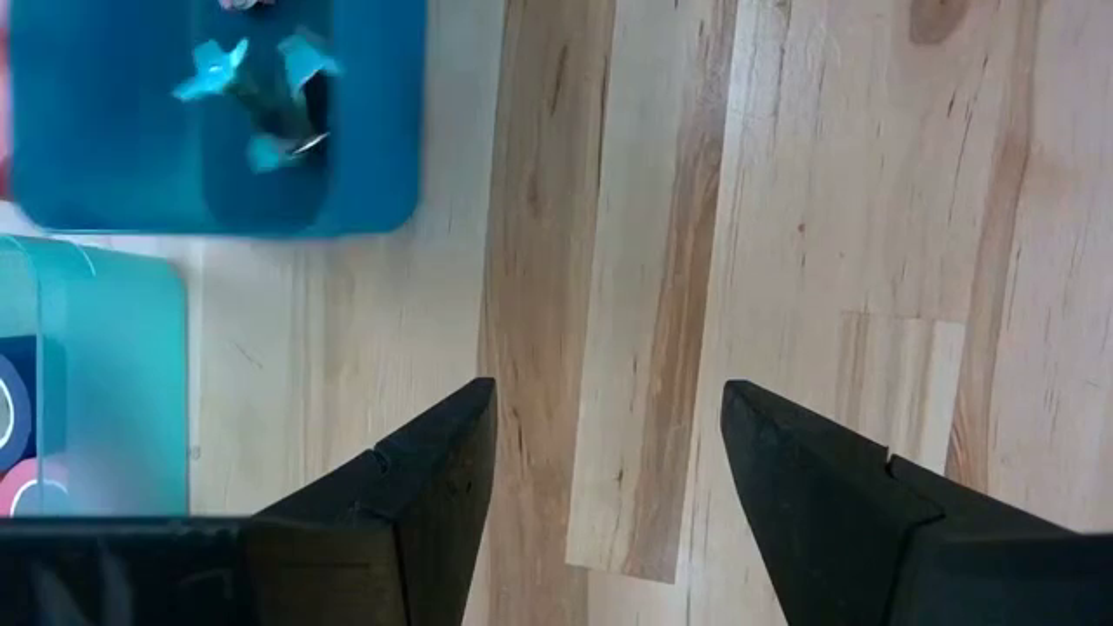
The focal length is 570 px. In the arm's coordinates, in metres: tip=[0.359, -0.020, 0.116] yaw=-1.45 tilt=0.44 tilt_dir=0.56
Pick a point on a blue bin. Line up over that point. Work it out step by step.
Blue bin: at (129, 162)
Where the gripper would land: (644, 380)
Gap right in the image ~ -0.224 m
Gap up in the image ~ 0.096 m
Image right, in the arm's axes = (cos(yaw), sin(yaw)) = (cos(-1.45), sin(-1.45)) = (0.121, -0.993)
Image up, in the arm's axes = (-sin(yaw), cos(yaw)) = (0.993, 0.121)
Move = gap right * image right + gap up * image up = -0.224 * (0.121, -0.993) + 0.096 * (0.993, 0.121) = (0.068, 0.234) m
Goal = tip + move = (0.359, -0.020) + (0.068, 0.234) = (0.427, 0.214) m
Length of the move = sqrt(0.068**2 + 0.234**2) = 0.244 m
Lined up already (within 0.02 m)? 0.244 >= 0.02, so no
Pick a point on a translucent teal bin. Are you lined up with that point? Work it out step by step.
Translucent teal bin: at (94, 301)
Where the gripper would land: (644, 380)
Gap right in the image ~ -0.203 m
Gap up in the image ~ 0.032 m
Image right, in the arm's axes = (cos(yaw), sin(yaw)) = (cos(-1.45), sin(-1.45)) = (0.121, -0.993)
Image up, in the arm's axes = (-sin(yaw), cos(yaw)) = (0.993, 0.121)
Move = gap right * image right + gap up * image up = -0.203 * (0.121, -0.993) + 0.032 * (0.993, 0.121) = (0.007, 0.205) m
Goal = tip + move = (0.359, -0.020) + (0.007, 0.205) = (0.366, 0.185) m
Length of the move = sqrt(0.007**2 + 0.205**2) = 0.205 m
Lined up (within 0.02 m)? 0.205 >= 0.02, so no
